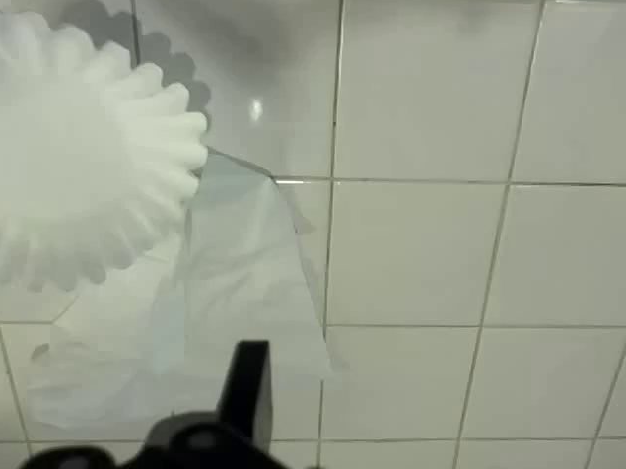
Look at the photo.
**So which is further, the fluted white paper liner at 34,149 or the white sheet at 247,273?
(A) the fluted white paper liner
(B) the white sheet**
(B)

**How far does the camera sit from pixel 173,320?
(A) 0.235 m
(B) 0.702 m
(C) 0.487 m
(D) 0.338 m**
(C)

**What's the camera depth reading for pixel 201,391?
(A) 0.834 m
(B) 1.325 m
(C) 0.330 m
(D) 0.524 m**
(D)

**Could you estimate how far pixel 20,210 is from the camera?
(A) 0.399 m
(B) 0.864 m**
(A)

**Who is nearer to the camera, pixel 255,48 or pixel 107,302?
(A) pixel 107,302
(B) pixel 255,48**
(B)

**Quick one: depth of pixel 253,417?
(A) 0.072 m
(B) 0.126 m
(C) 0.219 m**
(B)

